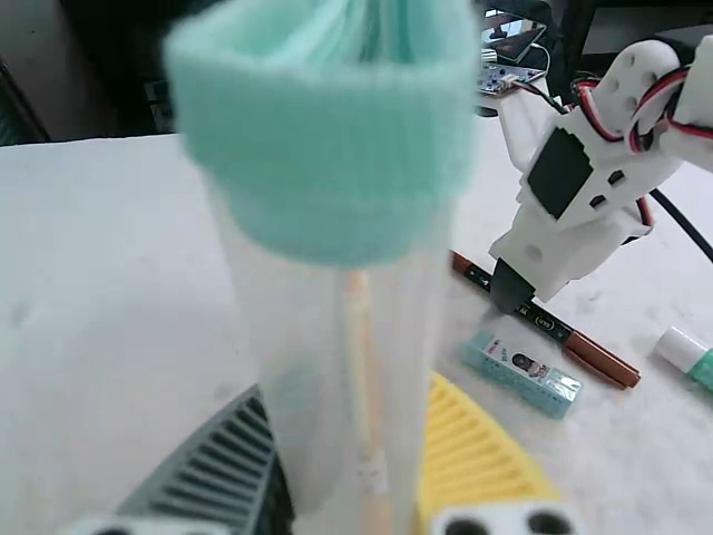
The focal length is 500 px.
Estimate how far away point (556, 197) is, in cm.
24.5
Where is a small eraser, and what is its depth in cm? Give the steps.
Location: (550, 390)
Opposite edges: (511, 388), (529, 356)
Size in pixels = √((529 − 511)² + (388 − 356)²) = 37 px
Real size ≈ 2.0 cm
Distance = focal length × real size ÷ size in pixels = 500 × 2.0 ÷ 37 = 27.0 cm
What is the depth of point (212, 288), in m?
0.318
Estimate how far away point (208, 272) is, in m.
0.329
